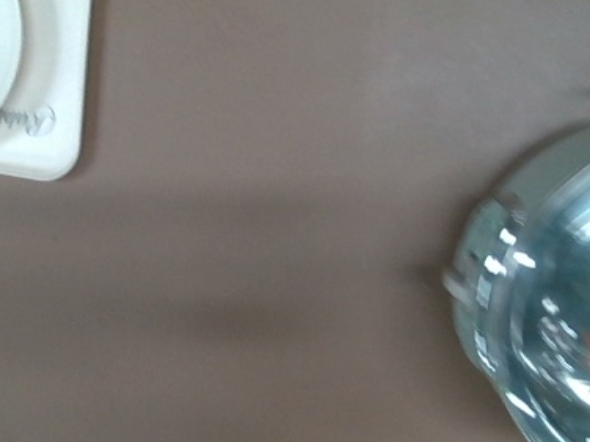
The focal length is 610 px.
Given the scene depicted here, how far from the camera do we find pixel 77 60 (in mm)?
507

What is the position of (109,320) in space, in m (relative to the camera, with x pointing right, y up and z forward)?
(-0.168, -0.090, 0.540)

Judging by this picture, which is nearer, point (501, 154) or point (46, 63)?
point (501, 154)

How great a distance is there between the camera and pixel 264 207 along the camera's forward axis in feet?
1.657

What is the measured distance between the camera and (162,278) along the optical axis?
527 mm

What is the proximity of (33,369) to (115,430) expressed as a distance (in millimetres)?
96

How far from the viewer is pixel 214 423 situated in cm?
54.0

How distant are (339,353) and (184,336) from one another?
138 mm

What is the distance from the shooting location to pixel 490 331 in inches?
15.03

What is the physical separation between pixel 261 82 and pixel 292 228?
119mm

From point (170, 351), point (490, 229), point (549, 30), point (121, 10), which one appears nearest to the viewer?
point (490, 229)

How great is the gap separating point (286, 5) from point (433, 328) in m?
0.283

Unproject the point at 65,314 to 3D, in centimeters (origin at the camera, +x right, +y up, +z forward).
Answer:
(-21.0, -8.6, 54.5)

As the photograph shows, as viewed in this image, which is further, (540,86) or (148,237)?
(148,237)

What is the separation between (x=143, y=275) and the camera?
1.736 feet

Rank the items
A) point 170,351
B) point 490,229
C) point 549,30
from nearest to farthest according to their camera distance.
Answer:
point 490,229 → point 549,30 → point 170,351

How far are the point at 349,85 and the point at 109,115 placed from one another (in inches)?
7.92

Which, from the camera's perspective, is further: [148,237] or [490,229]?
[148,237]

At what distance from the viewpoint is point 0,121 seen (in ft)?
1.724

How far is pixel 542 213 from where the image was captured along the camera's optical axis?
1.186ft

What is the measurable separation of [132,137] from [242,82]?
4.11 inches

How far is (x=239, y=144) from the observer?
19.72 inches

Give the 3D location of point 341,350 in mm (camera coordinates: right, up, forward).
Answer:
(39, -111, 513)
